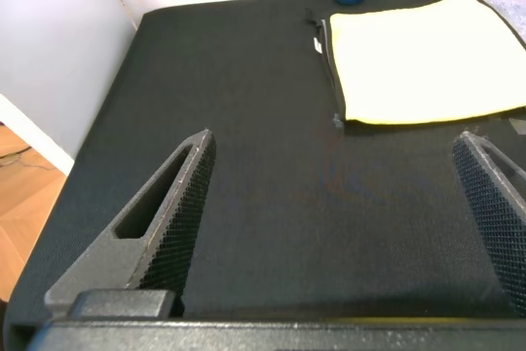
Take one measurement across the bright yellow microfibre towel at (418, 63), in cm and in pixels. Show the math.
Physical size ≈ 28.1 cm
Edge pixels: (338, 74), (525, 50)
Size in pixels = √((525 - 338)² + (74 - 50)²) = 189 px
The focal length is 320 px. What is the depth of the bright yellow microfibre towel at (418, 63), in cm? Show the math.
Depth = focal length · physical size / size in pixels = 320 · 28.1 / 189 = 47.6 cm
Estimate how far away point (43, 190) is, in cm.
134.8
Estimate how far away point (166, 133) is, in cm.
43.9
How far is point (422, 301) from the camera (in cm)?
28.8
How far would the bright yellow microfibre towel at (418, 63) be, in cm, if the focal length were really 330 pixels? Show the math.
Depth = focal length · physical size / size in pixels = 330 · 28.1 / 189 = 49.1 cm
